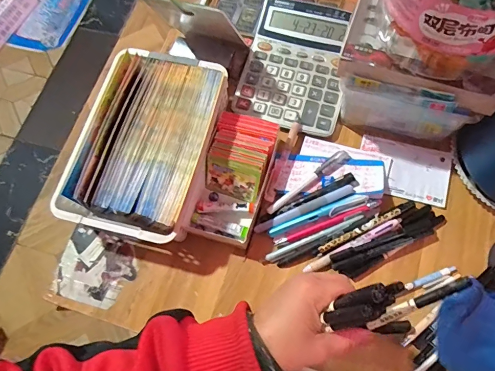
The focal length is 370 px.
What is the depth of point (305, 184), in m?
0.50
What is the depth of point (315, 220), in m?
0.48
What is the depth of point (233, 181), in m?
0.47
